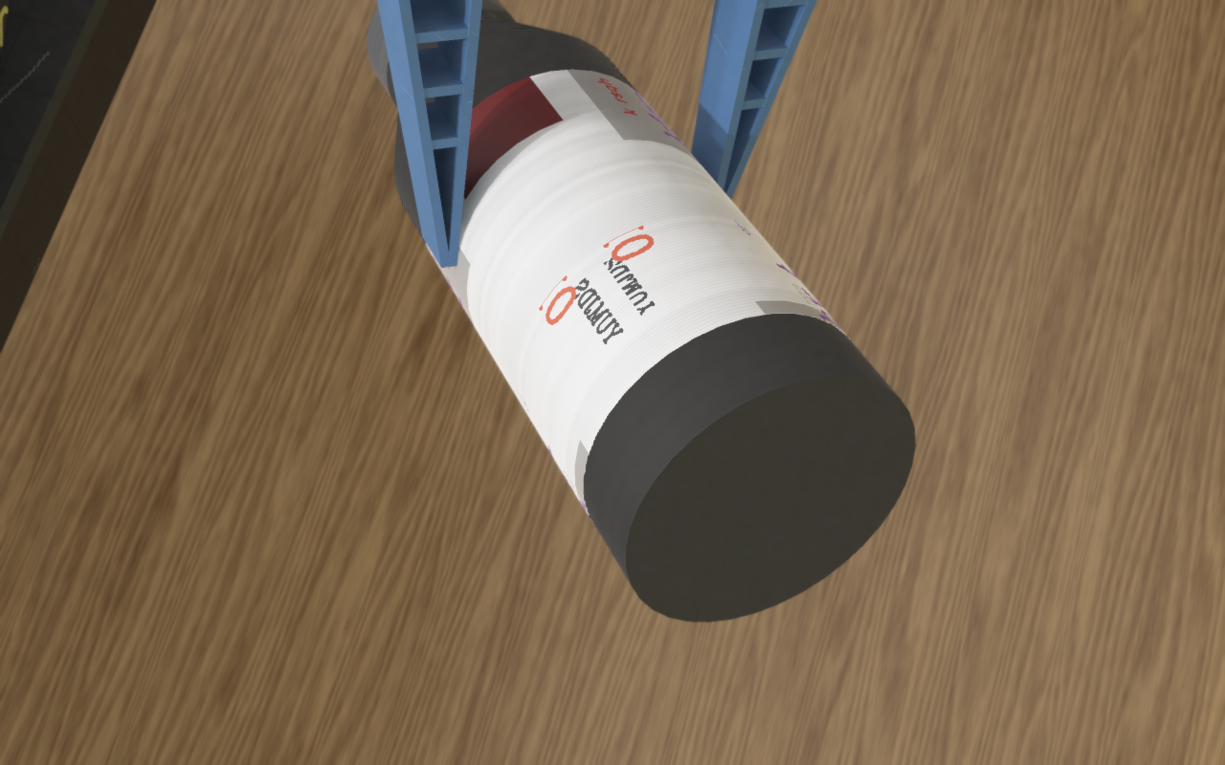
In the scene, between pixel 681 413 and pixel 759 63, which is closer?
pixel 681 413

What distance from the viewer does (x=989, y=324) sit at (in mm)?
1389

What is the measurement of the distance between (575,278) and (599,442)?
28 mm

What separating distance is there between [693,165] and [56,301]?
119.4cm

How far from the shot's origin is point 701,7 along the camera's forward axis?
147.0 cm

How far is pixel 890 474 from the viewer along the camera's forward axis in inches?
9.70

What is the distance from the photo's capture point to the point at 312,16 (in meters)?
1.452

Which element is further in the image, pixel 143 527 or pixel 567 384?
pixel 143 527

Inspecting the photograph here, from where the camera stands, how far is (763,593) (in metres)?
0.252

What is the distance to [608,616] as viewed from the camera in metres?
1.301

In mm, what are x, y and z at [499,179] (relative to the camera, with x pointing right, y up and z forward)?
(-19, 34, 268)

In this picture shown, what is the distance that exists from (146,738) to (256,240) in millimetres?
425

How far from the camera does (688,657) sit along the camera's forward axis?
1.293 meters

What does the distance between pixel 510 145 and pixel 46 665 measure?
112.1cm

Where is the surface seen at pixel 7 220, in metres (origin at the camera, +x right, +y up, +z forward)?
(-0.143, 0.038, 0.380)

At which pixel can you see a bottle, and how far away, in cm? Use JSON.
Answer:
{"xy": [658, 337], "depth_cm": 23.3}

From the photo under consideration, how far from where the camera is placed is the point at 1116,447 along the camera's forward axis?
53.55 inches
